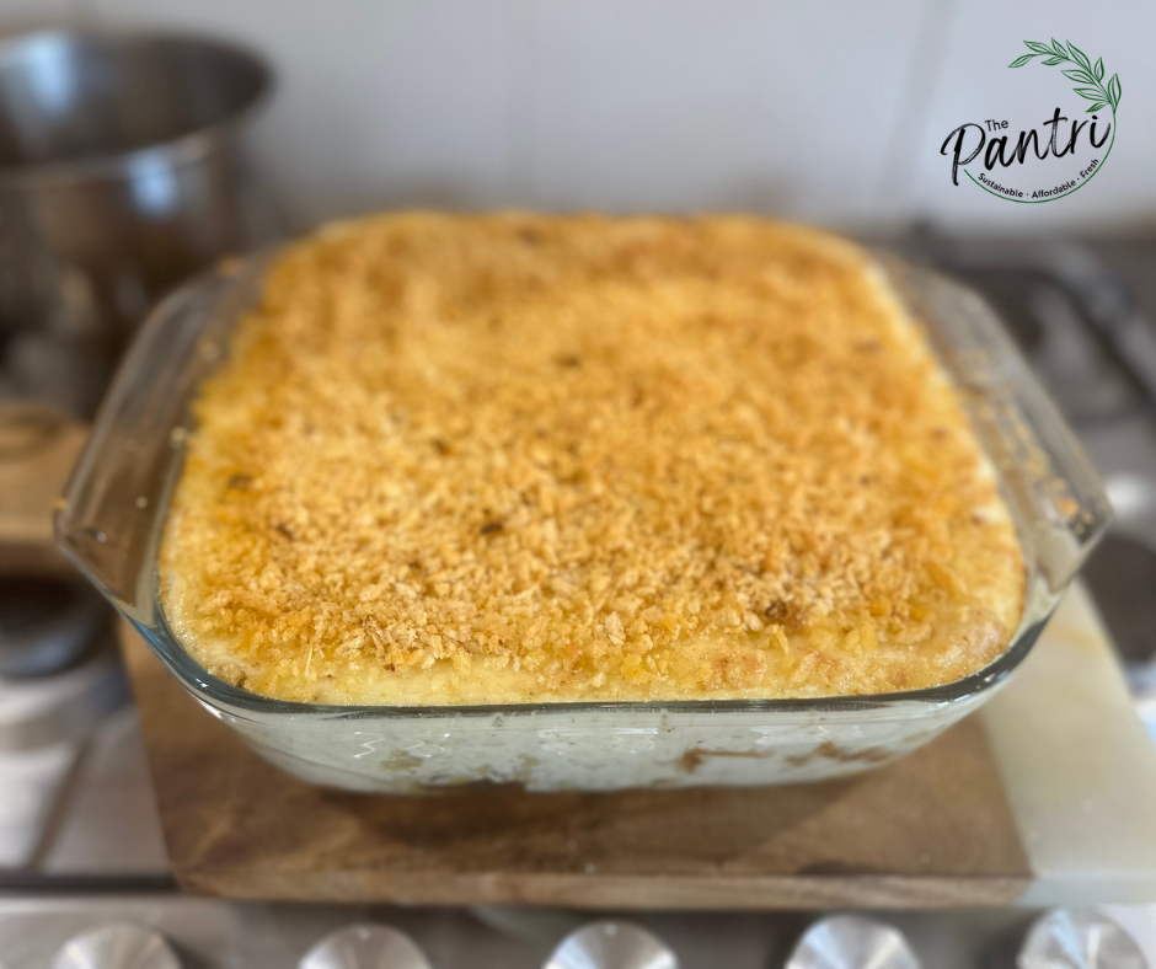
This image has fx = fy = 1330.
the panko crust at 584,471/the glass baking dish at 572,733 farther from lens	panko crust
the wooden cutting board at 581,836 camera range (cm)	35.6
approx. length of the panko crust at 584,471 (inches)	9.0
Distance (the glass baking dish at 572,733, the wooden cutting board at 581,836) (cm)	4.9
